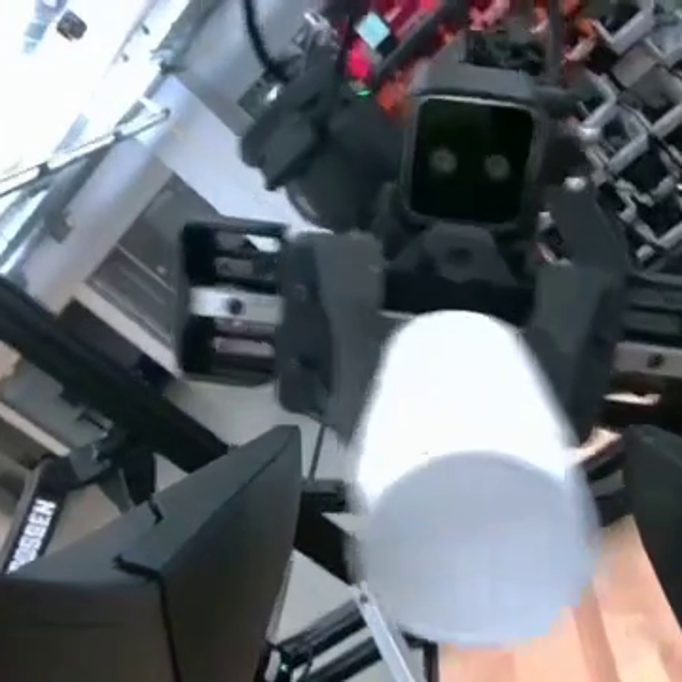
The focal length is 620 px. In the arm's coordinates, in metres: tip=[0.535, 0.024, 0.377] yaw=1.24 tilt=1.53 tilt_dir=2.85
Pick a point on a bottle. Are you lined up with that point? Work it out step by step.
Bottle: at (465, 476)
Spot straight below the gripper: (458, 449)
Offset right in the image ≈ 0.007 m
Offset up in the image ≈ -0.025 m
Image right, in the arm's axes = (cos(yaw), sin(yaw)) = (cos(1.24), sin(1.24)) = (0.325, 0.946)
Image up, in the arm's axes = (-sin(yaw), cos(yaw)) = (-0.946, 0.325)
Move = offset right * image right + offset up * image up = 0.007 * (0.325, 0.946) + (-0.025) * (-0.946, 0.325) = (0.026, -0.002) m
New position = tip + move = (0.535, 0.024) + (0.026, -0.002) = (0.561, 0.022) m
Distance to move = sqrt(0.026^2 + (-0.002)^2) = 0.026 m
Lined up (within 0.02 m)? 0.026 >= 0.02, so no
